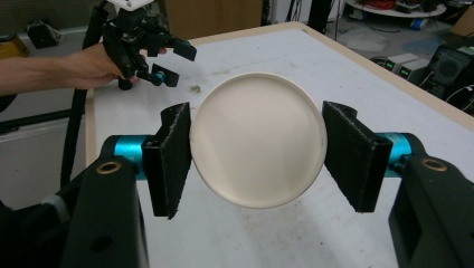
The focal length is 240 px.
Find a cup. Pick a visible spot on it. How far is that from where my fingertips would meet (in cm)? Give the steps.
Where the fingertips would meet: at (255, 152), depth ≈ 11.2 cm
Cup: at (257, 139), depth ≈ 9.7 cm
Ahead = object depth - fingertip depth = 9.7 - 11.2 = -1.5 cm
Right of the fingertips ≈ 0.0 cm
Down from the fingertips ≈ -0.6 cm
Total distance = sqrt(ahead^2 + right^2 + down^2) = sqrt((-1.5)^2 + 0.0^2 + (-0.6)^2) = 1.6 cm
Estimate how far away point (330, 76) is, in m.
0.46
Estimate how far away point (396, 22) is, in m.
2.57
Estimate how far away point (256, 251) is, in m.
0.23
